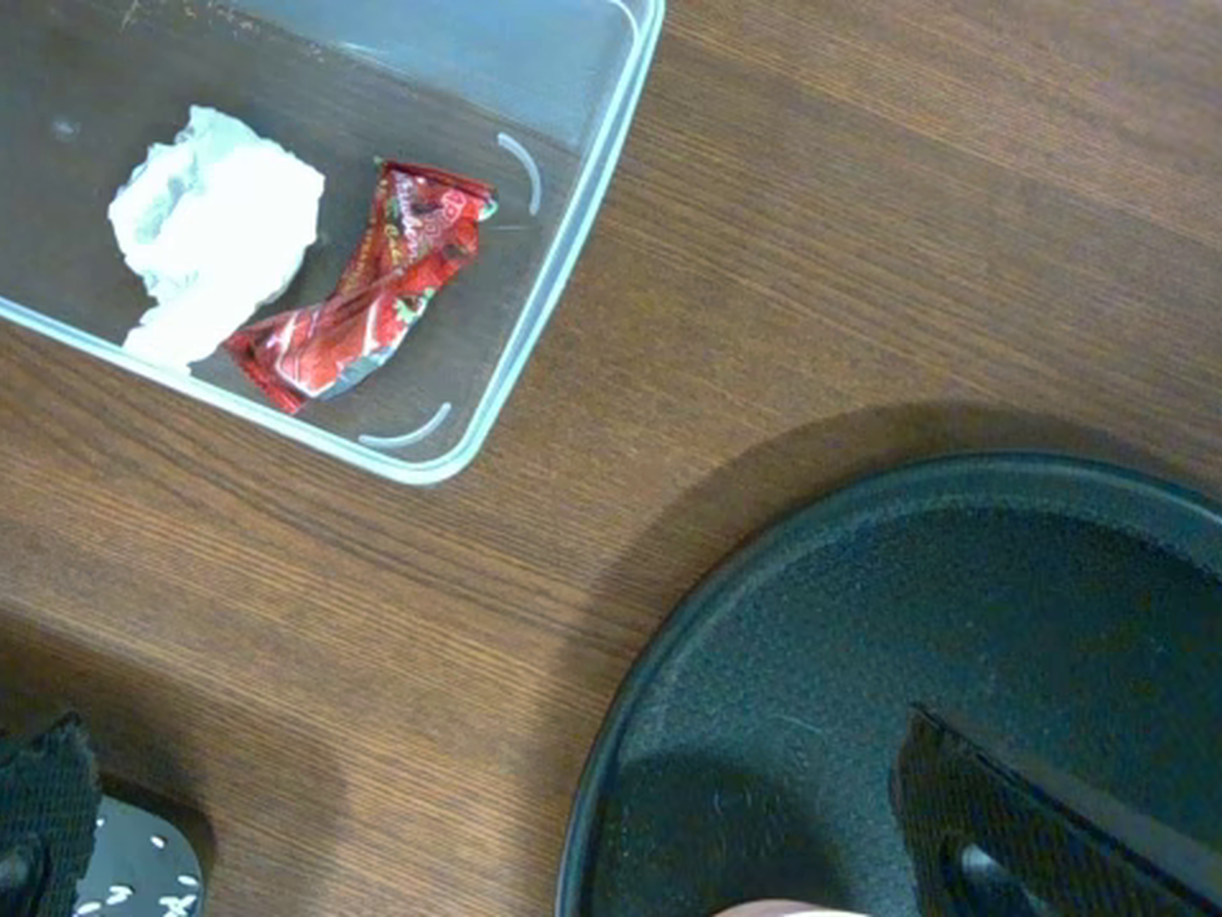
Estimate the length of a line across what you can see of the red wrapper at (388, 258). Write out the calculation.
Physical size ≈ 11.1 cm
Edges: (268, 393), (462, 177)
Apparent size = √((462 − 268)² + (393 − 177)²) = 290 px
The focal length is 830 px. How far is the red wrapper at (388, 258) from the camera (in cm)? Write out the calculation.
Distance from the camera = focal length × physical size ÷ apparent size = 830 × 11.1 ÷ 290 = 31.8 cm
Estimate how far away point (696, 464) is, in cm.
33.4
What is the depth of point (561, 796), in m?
0.309
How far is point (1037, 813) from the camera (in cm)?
7.1
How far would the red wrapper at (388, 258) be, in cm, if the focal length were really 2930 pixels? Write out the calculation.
Distance from the camera = focal length × physical size ÷ apparent size = 2930 × 11.1 ÷ 290 = 112.1 cm
